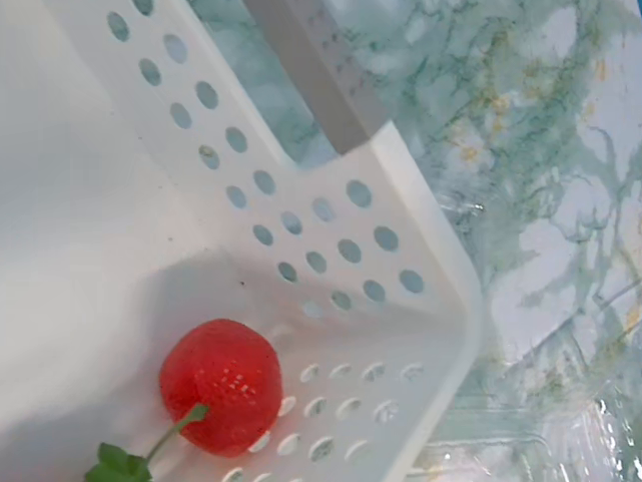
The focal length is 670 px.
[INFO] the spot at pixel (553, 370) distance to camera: 364 mm
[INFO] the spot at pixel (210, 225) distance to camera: 239 mm
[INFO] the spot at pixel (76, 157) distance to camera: 215 mm
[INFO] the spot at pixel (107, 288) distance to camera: 213 mm
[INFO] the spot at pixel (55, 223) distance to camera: 206 mm
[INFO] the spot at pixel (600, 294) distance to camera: 405 mm
